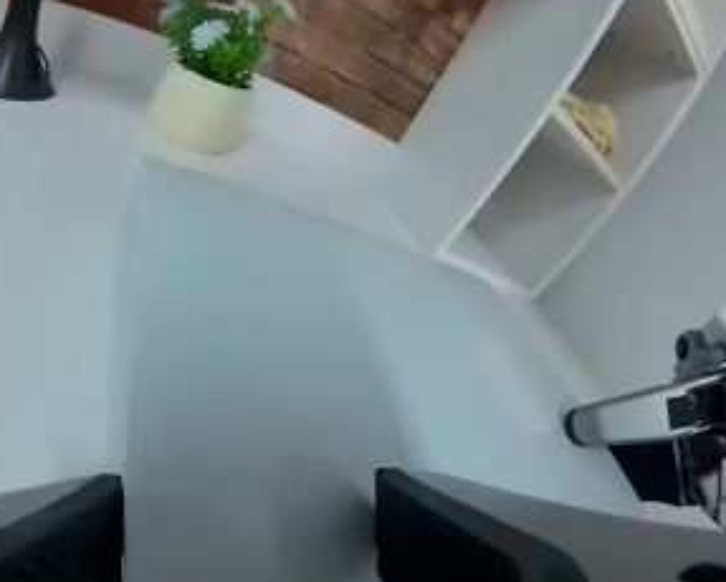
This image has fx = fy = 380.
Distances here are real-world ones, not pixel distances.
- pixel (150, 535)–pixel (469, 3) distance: 84.7cm
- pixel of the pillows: not in the image
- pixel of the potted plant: (216, 64)
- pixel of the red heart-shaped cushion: no red heart-shaped cushion in view
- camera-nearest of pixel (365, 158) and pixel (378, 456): pixel (378, 456)
